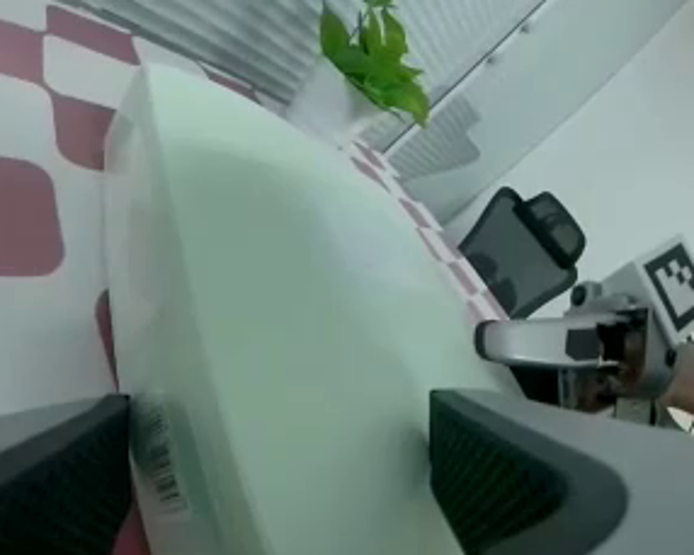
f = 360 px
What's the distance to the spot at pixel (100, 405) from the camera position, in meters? approx. 0.092 m
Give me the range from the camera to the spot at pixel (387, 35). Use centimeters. approx. 36.5 cm
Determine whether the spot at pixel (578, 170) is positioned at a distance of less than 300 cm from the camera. yes
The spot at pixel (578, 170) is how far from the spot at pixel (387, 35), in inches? approx. 65.2 in
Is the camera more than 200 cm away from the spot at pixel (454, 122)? no
